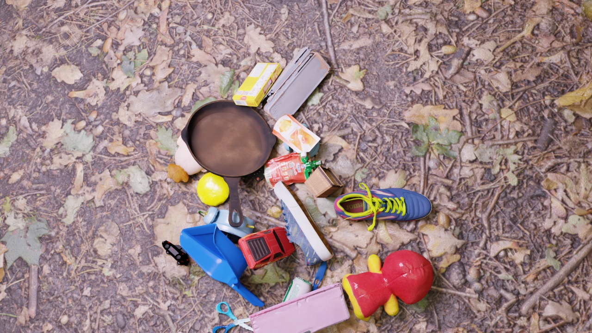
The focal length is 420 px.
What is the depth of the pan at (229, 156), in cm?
109.9
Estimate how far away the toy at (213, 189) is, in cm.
115.1
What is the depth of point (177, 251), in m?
1.113
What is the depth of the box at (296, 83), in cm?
116.9
